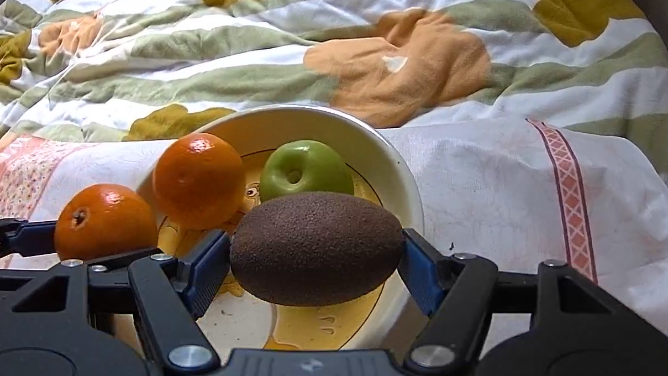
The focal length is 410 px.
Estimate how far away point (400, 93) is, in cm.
56.0
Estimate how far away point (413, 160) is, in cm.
27.3
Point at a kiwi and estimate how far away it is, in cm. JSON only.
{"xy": [314, 247], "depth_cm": 11.8}
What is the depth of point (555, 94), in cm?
46.6
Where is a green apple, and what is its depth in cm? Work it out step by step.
Location: (299, 167)
Edge pixels: (260, 173), (346, 165)
Apparent size = √((346 - 260)² + (173 - 165)²) = 86 px
True size ≈ 4.8 cm
Depth = focal length · true size / apparent size = 410 · 4.8 / 86 = 22.9 cm
